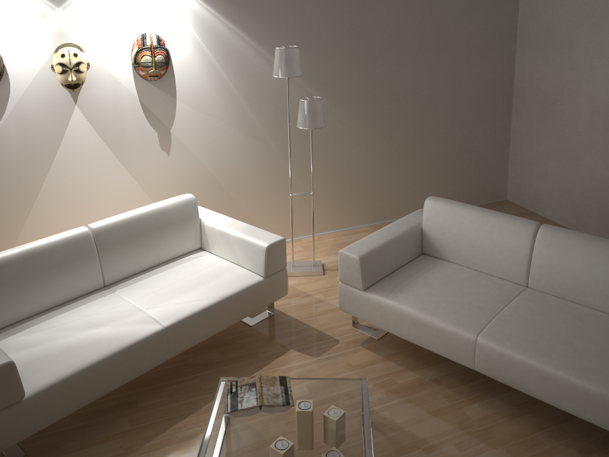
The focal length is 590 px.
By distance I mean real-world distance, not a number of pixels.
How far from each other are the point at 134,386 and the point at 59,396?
1.94ft

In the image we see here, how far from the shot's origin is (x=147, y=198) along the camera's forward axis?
4.43 m

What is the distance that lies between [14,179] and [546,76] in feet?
14.1

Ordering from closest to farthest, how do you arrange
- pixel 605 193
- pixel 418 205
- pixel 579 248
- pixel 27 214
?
1. pixel 579 248
2. pixel 27 214
3. pixel 605 193
4. pixel 418 205

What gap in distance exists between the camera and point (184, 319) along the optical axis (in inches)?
127

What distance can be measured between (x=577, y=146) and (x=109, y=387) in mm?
3943

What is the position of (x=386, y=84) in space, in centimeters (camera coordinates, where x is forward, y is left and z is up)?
(483, -69, 121)

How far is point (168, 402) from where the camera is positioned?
3.22 meters

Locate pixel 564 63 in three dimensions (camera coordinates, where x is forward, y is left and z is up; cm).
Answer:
(473, -218, 137)

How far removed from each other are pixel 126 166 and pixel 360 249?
1.89 metres

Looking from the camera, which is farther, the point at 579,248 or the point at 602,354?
the point at 579,248

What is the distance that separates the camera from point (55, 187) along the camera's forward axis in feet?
13.6

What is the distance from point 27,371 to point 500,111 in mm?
4358

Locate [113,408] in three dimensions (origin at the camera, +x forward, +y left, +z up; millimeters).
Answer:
(3190, 961, -892)

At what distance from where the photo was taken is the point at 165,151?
4.34 m

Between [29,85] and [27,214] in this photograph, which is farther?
[27,214]

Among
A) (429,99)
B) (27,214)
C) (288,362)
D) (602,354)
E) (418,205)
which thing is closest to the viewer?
(602,354)

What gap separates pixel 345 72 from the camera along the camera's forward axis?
183 inches

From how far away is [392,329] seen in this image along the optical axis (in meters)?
3.36

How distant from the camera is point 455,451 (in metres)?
2.86

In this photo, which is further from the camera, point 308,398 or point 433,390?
point 433,390

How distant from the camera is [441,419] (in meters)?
3.05

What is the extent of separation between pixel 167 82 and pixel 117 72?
0.35 metres
